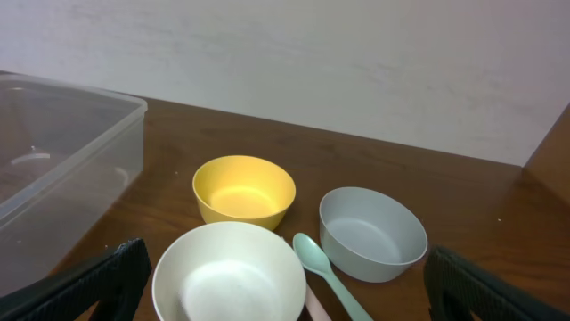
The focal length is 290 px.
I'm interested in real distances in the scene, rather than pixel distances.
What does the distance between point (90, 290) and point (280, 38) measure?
501mm

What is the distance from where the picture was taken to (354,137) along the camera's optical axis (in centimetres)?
61.7

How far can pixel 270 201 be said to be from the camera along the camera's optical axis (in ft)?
1.258

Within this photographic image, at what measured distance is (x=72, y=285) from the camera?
0.067 m

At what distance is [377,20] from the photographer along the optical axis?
1.592 ft

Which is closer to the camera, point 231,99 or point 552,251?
point 552,251

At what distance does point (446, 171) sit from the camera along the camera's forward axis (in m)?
0.562

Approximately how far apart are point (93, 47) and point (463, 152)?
0.772 meters

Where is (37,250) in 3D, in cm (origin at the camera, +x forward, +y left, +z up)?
(22.8, 19.5, -7.2)

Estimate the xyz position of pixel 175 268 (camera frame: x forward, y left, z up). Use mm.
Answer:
(246, 92, -93)

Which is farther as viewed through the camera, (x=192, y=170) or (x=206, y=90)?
(x=206, y=90)

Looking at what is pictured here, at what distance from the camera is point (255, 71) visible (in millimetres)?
540

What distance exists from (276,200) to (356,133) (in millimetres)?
289

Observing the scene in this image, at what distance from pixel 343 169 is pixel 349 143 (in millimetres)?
111

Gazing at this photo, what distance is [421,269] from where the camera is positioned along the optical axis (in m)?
0.331

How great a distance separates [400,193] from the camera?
462 millimetres

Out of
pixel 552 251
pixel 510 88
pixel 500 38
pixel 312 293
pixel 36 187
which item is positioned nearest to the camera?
pixel 36 187
